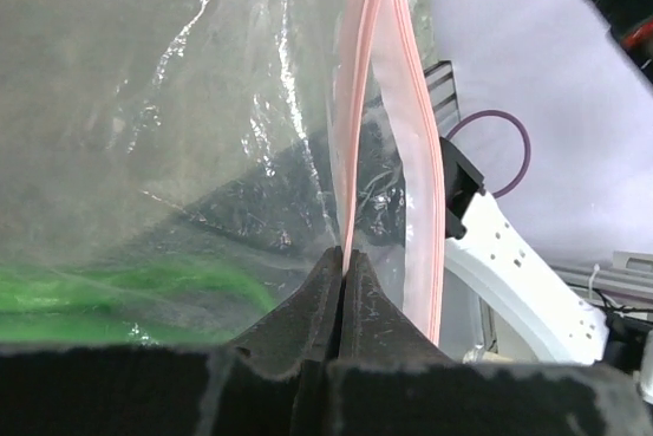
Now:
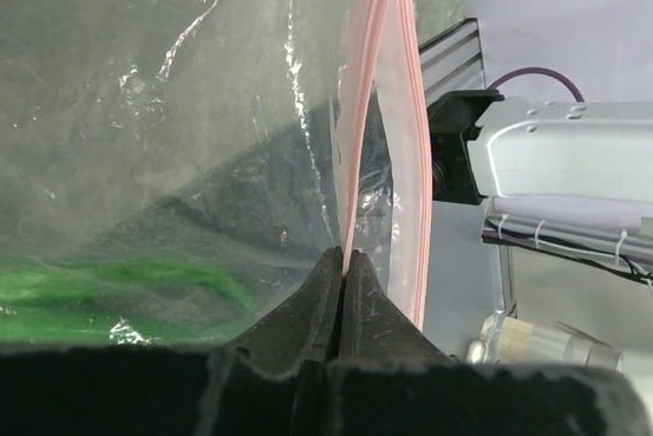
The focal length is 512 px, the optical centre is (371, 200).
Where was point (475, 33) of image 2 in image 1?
[449, 75]
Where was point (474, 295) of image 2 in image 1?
[452, 330]
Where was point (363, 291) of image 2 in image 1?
on the gripper
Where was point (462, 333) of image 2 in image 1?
hidden
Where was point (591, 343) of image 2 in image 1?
hidden
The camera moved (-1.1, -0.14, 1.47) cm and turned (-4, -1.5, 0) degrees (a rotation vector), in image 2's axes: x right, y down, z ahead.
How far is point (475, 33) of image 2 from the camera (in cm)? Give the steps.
Match in image 1: (449, 75)
Lens distortion: small
Without the rotation = (449, 75) rotated by (4, 1.5, 0) degrees = (464, 36)
Disparity in x = 464 - 475 = -11 px
Pixels from centre = 464 - 371 = 93 px
Depth = (focal length · move right - pixels from centre · move ahead) / disparity = (512 · (-1.1) - 93 · 1.47) / (-11) = (-563.2 - 136.71) / (-11) = -699.91 / (-11) = 63.6 cm
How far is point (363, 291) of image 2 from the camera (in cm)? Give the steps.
Match in image 1: it moves with the camera, so can't triangulate
Estimated depth ≈ 10.7 cm
